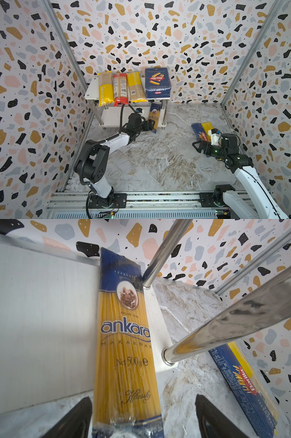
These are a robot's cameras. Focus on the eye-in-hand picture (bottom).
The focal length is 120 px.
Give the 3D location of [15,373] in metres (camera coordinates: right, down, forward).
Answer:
(-0.128, 0.041, 0.118)

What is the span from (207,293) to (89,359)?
0.61 meters

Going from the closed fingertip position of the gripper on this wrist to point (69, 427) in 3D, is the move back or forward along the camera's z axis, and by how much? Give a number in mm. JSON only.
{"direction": "back", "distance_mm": 29}

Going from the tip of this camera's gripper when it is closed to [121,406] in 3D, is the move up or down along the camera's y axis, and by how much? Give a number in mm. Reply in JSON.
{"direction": "down", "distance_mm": 21}

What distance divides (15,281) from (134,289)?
15.7cm

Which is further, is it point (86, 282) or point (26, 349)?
point (86, 282)

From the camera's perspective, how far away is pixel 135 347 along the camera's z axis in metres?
0.16

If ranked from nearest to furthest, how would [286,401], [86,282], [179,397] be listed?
[86,282]
[179,397]
[286,401]

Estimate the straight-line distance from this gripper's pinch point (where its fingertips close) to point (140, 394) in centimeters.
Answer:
4.9

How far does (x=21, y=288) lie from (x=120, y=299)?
12.2 cm

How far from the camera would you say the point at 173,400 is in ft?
0.85

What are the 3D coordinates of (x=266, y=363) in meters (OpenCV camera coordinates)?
(0.544, 0.147, 0.551)

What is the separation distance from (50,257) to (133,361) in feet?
0.66

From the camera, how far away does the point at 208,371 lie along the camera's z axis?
13.87 inches

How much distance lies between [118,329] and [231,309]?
13.3 centimetres

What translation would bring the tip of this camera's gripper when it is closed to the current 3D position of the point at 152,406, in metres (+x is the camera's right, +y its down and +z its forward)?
(0.010, 0.030, 0.048)

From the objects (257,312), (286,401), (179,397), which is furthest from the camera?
(286,401)

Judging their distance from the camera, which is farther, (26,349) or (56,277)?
(56,277)

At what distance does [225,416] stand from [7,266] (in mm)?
269

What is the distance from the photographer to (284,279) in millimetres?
102

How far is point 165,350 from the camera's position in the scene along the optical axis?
0.710 ft

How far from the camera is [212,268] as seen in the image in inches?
21.53

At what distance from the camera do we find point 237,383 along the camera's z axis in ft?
1.13

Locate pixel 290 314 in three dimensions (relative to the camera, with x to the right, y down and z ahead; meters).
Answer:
(0.121, -0.011, 0.104)

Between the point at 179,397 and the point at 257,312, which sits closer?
the point at 257,312

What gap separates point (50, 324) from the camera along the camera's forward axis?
0.15m

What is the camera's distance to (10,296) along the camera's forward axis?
0.476ft
